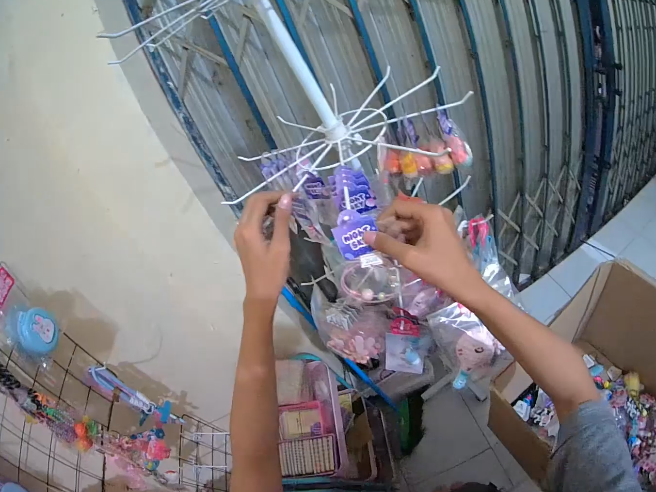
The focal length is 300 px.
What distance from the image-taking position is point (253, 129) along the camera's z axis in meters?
0.72

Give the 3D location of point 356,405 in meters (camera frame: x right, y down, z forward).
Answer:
(0.092, 0.579, 0.968)

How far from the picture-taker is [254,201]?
282 millimetres

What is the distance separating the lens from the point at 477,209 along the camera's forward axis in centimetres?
104.0

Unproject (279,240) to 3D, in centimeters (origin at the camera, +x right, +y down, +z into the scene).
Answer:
(-4.6, -0.5, 28.2)

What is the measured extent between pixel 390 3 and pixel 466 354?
0.81m

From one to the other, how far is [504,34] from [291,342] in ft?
3.86

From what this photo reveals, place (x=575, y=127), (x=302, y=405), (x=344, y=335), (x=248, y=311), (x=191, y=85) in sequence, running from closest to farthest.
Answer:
(x=248, y=311) < (x=344, y=335) < (x=191, y=85) < (x=302, y=405) < (x=575, y=127)

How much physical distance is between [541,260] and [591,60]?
1.05m

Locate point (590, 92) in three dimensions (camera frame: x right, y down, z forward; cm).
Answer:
(105.1, -60.9, 72.8)

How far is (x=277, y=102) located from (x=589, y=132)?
1.33 meters

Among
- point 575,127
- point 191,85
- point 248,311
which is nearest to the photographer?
point 248,311

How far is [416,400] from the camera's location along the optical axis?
1303mm

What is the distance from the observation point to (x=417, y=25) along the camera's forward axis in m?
0.58

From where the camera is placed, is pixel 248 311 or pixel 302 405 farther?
pixel 302 405

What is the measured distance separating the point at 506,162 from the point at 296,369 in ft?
3.32

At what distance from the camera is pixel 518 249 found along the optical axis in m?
1.19

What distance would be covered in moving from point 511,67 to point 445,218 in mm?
814

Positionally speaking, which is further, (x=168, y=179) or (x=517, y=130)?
(x=517, y=130)

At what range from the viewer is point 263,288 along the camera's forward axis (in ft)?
0.93

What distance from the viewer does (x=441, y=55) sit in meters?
0.69

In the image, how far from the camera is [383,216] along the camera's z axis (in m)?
0.27

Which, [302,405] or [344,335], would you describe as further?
[302,405]
